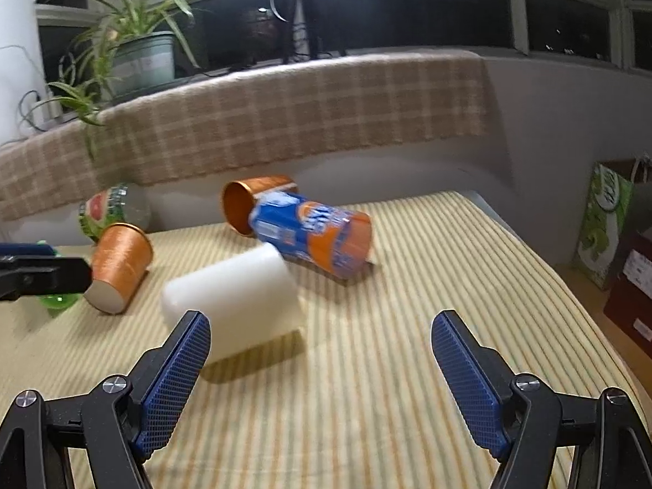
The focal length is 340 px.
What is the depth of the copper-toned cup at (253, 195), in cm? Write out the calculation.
Physical size ≈ 8.5 cm
Edges: (227, 222), (274, 175)
Apparent size = √((274 - 227)² + (222 - 175)²) = 66 px
Distance from the camera = focal length × physical size / apparent size = 340 × 8.5 / 66 = 43.8 cm
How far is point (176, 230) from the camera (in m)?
0.457
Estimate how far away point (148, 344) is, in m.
0.263
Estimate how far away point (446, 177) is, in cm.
49.9
